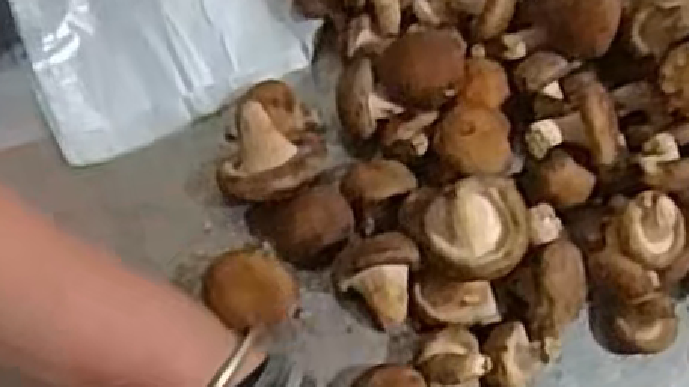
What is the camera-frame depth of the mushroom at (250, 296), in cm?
62.4
